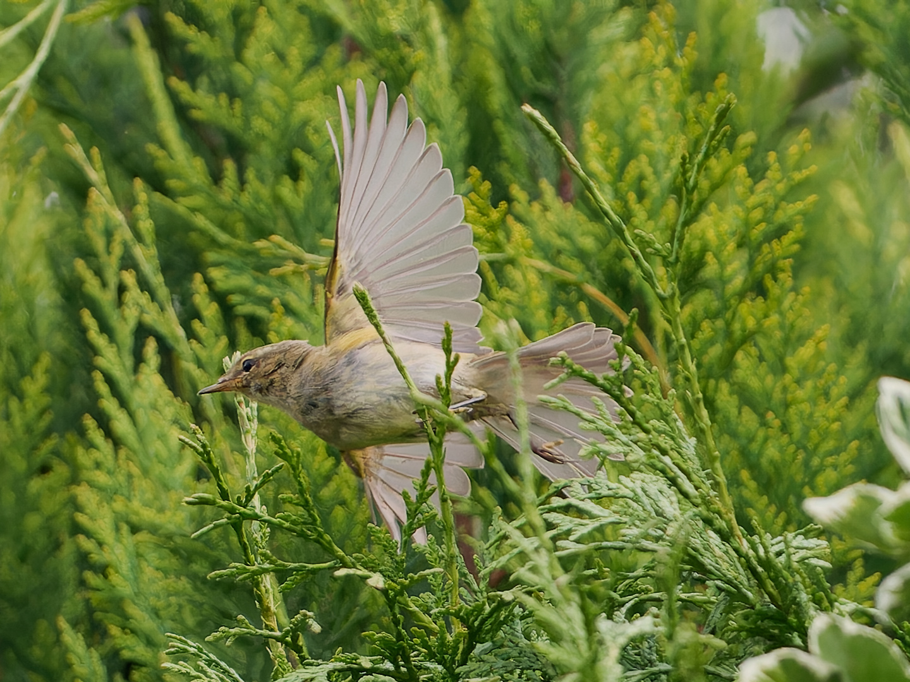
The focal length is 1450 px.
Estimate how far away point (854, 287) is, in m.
0.554
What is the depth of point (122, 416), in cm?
53.8
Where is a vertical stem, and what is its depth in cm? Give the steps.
Location: (432, 443)
Edges: (359, 285), (459, 628)
Span in pixels = √((459 − 359)² + (628 − 285)²) = 357 px
Real span ≈ 8.1 cm
Depth = focal length × real span ÷ span in pixels = 1450 × 8.1 ÷ 357 = 32.9 cm
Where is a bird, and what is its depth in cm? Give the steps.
Location: (413, 316)
Edges: (340, 90), (467, 490)
Span in pixels = √((467 − 340)² + (490 − 90)²) = 420 px
Real span ≈ 12.5 cm
Depth = focal length × real span ÷ span in pixels = 1450 × 12.5 ÷ 420 = 43.2 cm
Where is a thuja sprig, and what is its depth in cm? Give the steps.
Location: (671, 284)
Edges: (529, 105), (744, 545)
Span in pixels = √((744 − 529)² + (545 − 105)²) = 490 px
Real span ≈ 11.4 cm
Depth = focal length × real span ÷ span in pixels = 1450 × 11.4 ÷ 490 = 33.7 cm
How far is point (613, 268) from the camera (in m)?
0.536
